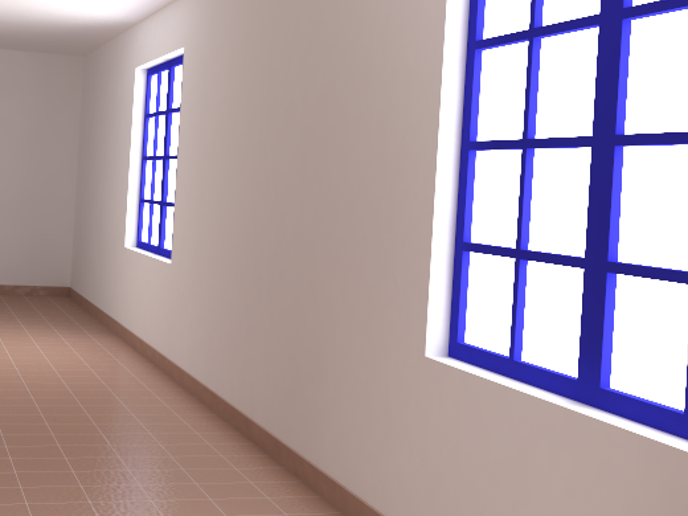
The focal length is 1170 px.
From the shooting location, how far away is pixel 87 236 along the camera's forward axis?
36.6 feet

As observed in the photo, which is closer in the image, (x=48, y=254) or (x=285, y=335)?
(x=285, y=335)

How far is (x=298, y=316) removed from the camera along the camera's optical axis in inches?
206

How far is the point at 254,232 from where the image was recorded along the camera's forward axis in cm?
593

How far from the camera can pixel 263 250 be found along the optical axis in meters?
5.77

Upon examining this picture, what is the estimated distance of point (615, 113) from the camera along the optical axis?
314 centimetres

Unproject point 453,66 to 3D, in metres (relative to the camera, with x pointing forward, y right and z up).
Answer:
(3.95, 0.37, 0.65)

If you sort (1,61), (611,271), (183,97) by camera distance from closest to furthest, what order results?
(611,271), (183,97), (1,61)

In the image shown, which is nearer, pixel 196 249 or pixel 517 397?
pixel 517 397

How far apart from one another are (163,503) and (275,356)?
3.71 feet

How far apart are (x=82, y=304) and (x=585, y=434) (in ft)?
28.5

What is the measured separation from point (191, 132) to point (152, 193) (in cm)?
168

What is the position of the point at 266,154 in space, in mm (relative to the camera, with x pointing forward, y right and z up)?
(5796, -385, 516)

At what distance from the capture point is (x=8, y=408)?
243 inches

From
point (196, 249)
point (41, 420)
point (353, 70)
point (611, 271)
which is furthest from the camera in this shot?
point (196, 249)

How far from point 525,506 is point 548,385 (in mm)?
343

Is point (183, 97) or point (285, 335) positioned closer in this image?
point (285, 335)

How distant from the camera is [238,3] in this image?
21.0 feet

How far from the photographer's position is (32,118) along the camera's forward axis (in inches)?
467

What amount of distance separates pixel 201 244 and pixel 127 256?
2.38 m

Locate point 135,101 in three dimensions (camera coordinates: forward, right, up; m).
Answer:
(9.25, -1.66, 1.25)

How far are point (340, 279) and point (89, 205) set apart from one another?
6876 mm

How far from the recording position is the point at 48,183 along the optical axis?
39.3 ft
